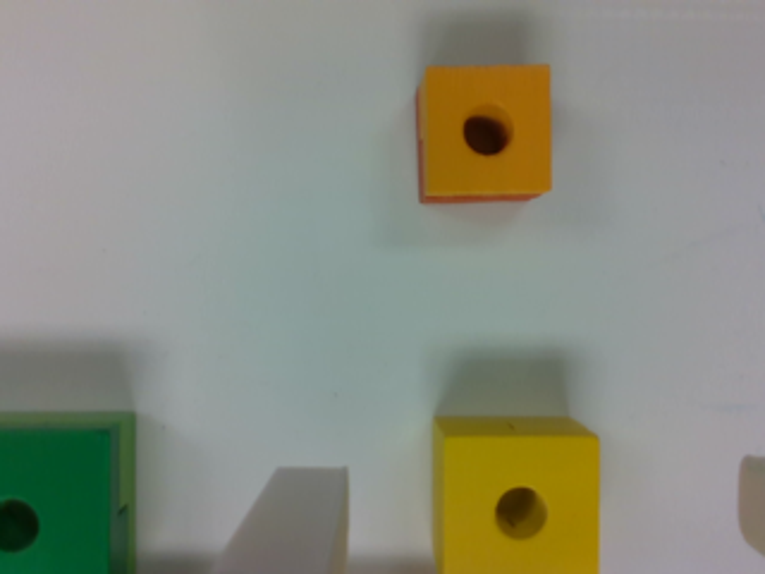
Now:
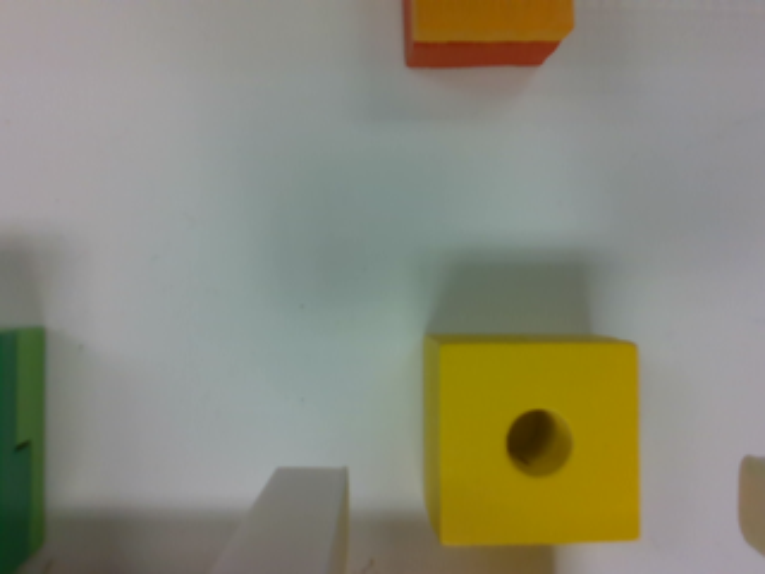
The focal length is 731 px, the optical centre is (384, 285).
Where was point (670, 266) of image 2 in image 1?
[633, 361]
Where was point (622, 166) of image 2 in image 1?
[595, 280]
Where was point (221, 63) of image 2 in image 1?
[273, 201]
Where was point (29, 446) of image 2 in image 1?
[127, 508]
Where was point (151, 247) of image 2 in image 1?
[218, 347]
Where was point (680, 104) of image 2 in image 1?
[643, 229]
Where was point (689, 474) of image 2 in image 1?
[647, 529]
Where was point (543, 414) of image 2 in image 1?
[526, 490]
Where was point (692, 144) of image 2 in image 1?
[652, 262]
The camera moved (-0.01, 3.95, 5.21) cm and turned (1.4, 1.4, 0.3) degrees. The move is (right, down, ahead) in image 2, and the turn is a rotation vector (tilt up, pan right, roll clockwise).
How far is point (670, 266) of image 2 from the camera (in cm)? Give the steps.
Match in image 1: (633, 361)
Lens distortion: small
With the camera's turn undone = (633, 361) rotated by (-1.4, -1.4, -0.3) degrees = (614, 377)
Shift in y = 377 - 266 = 111 px
Pixels from centre = 377 - 285 = 92 px
Depth = (focal length * move down - pixels from centre * move ahead) / shift = (731 * 3.95 - 92 * 5.21) / 111 = (2887.45 - 479.32) / 111 = 2408.13 / 111 = 21.7 cm
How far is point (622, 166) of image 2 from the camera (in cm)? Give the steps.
Match in image 1: (595, 280)
Lens distortion: small
With the camera's turn undone = (595, 280) rotated by (-1.4, -1.4, -0.3) degrees = (576, 297)
Shift in y = 297 - 166 = 131 px
Pixels from centre = 297 - 285 = 12 px
Depth = (focal length * move down - pixels from centre * move ahead) / shift = (731 * 3.95 - 12 * 5.21) / 131 = (2887.45 - 62.52) / 131 = 2824.93 / 131 = 21.6 cm
